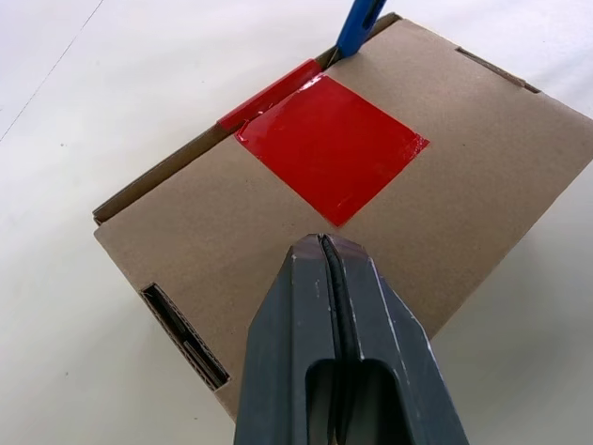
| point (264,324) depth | 66 mm. |
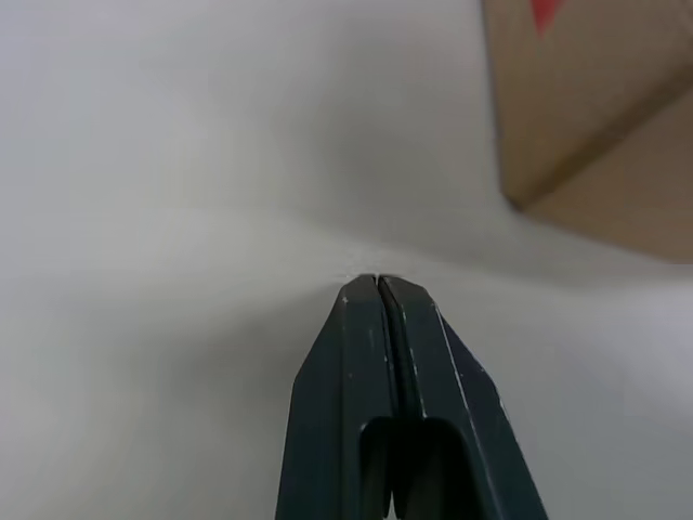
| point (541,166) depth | 107 mm. |
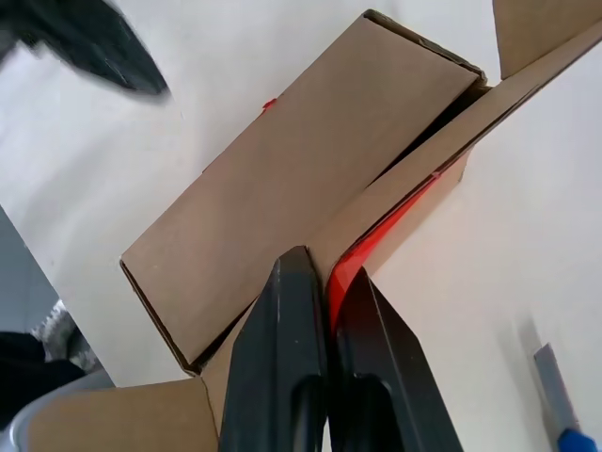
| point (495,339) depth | 184 mm. |
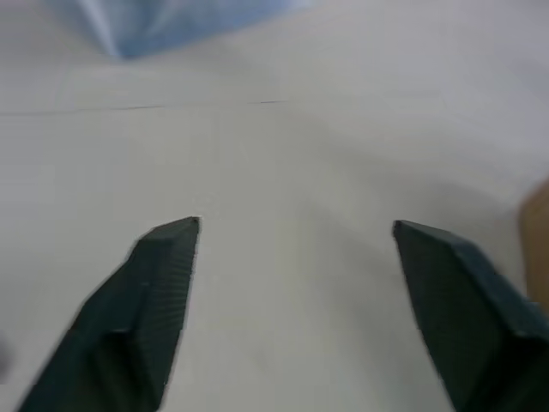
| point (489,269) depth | 67 mm. |
